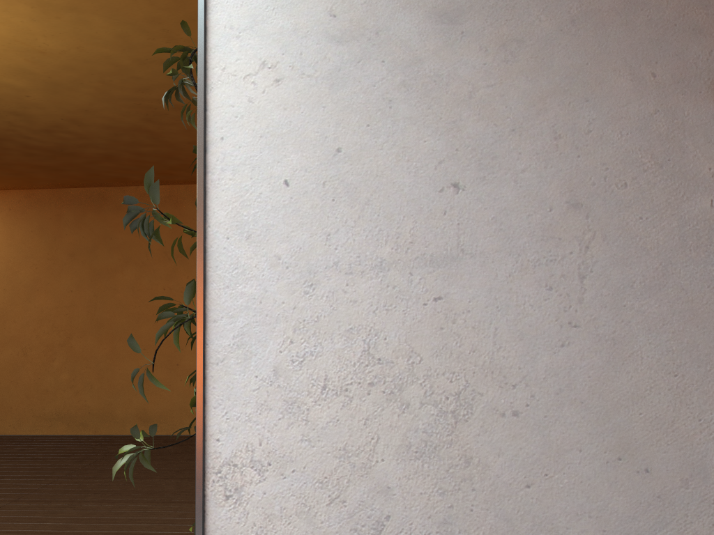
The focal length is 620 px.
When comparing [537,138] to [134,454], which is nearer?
[537,138]

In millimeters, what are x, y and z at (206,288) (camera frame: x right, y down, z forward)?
(-384, 54, 1582)

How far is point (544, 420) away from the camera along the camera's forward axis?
149cm

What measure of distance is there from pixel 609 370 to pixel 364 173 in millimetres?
771

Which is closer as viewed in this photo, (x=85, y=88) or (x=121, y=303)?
(x=85, y=88)

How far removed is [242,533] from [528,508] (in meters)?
0.70

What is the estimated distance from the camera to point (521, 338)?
59.5 inches

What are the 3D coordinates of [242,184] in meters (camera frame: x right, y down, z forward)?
(-0.29, -0.21, 1.59)

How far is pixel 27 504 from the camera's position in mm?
4643

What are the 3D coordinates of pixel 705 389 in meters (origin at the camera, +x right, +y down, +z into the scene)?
(0.83, 0.29, 1.47)

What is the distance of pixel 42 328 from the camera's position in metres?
7.54

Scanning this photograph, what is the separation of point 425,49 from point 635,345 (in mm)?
903

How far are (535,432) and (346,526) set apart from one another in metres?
0.51

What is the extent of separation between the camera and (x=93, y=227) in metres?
7.58

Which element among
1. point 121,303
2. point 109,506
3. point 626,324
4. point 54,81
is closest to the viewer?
point 626,324

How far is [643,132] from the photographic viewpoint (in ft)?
5.00

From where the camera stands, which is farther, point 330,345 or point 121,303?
point 121,303

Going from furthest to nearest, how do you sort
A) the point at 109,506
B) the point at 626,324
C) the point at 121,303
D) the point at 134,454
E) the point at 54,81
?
the point at 121,303 > the point at 109,506 > the point at 54,81 > the point at 134,454 > the point at 626,324

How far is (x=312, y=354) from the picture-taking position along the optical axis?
155 cm

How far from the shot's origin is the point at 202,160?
1.60m

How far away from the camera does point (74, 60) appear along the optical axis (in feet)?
12.6

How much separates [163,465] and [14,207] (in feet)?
13.3

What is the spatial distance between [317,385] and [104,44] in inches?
116
